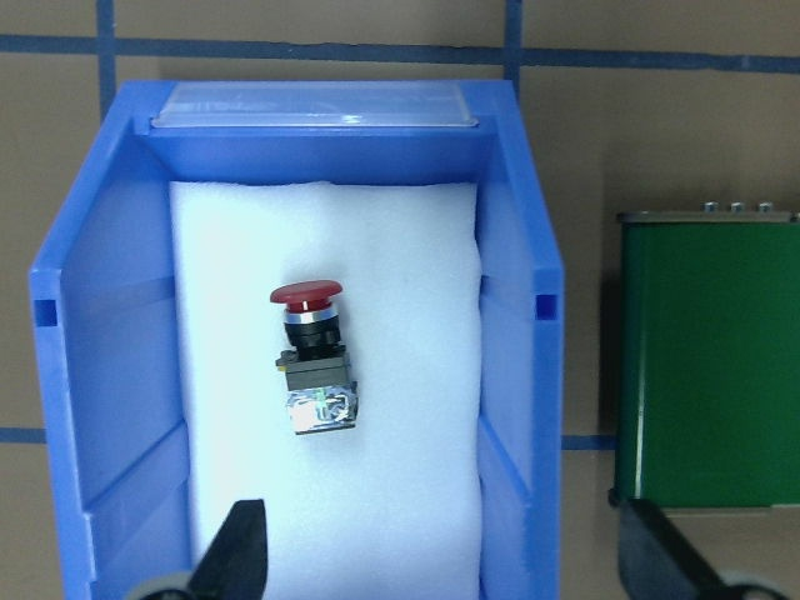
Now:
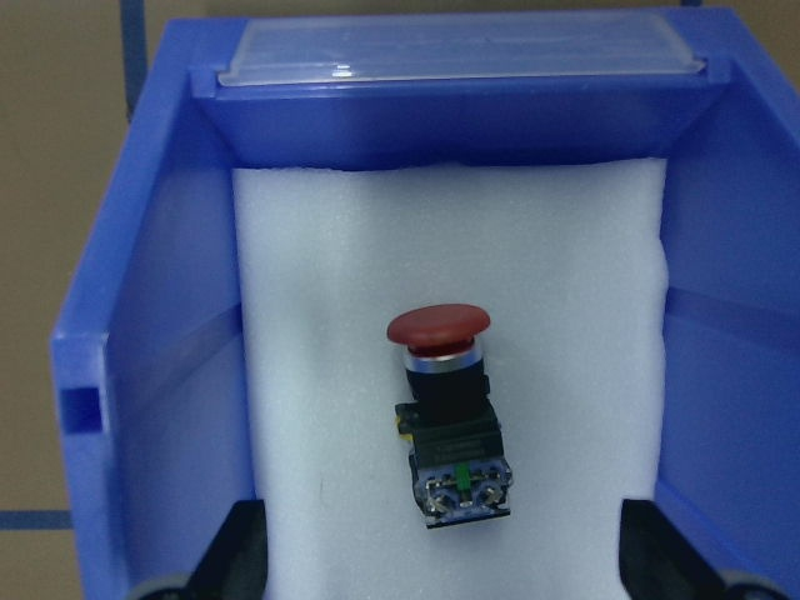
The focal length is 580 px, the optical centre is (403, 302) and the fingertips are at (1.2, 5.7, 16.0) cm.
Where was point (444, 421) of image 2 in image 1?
[309, 359]
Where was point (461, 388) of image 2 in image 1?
[321, 335]
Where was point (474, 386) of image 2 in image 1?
[330, 335]
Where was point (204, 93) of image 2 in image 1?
[141, 131]
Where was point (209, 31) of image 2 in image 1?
[150, 89]
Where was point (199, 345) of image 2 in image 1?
[134, 295]
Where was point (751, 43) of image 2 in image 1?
[511, 106]
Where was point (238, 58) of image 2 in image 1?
[166, 108]
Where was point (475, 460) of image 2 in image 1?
[329, 387]
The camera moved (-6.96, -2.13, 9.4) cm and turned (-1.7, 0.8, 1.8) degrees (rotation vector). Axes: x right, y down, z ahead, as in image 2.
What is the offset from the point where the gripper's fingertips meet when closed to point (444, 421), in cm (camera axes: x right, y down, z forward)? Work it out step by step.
Same point in image 1: (309, 359)
Lens distortion: small
Without the rotation = (309, 359) rotated by (1.7, -0.8, -1.8) degrees = (302, 345)
Shift in x = 302 − 444 = -142 px
Pixels from centre = 302 − 403 = -101 px
Depth = (focal length × move right − pixels from centre × move ahead) ÷ shift = (580 × (-6.96) − (-101) × 9.4) ÷ (-142) = (-4036.8 − (-949.4)) ÷ (-142) = -3087.4 ÷ (-142) = 21.7 cm
Right of the camera = (x − centre x) × depth ÷ focal length = (444 − 403) × 21.7 ÷ 580 = 1.5 cm
Down from the camera = (y − centre y) × depth ÷ focal length = (421 − 302) × 21.7 ÷ 580 = 4.5 cm
Offset = (right, down, depth) − fingertips = (1.5, 4.5, 21.7) − (1.2, 5.7, 16.0) = (0.3, -1.2, 5.7) cm
Between the fingers? no
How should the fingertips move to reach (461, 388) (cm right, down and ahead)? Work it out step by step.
Same point in image 1: (321, 335)
Lens distortion: small
Without the rotation = (321, 335) rotated by (1.7, -0.8, -1.8) degrees = (314, 320)
Shift in x = 314 − 461 = -147 px
Pixels from centre = 314 − 403 = -89 px
Depth = (focal length × move right − pixels from centre × move ahead) ÷ shift = (580 × (-6.96) − (-89) × 9.4) ÷ (-147) = (-4036.8 − (-836.6)) ÷ (-147) = -3200.2 ÷ (-147) = 21.8 cm
Right of the camera = (x − centre x) × depth ÷ focal length = (461 − 403) × 21.8 ÷ 580 = 2.2 cm
Down from the camera = (y − centre y) × depth ÷ focal length = (388 − 302) × 21.8 ÷ 580 = 3.2 cm
Offset = (right, down, depth) − fingertips = (2.2, 3.2, 21.8) − (1.2, 5.7, 16.0) = (1.0, -2.5, 5.8) cm
Between the fingers? no
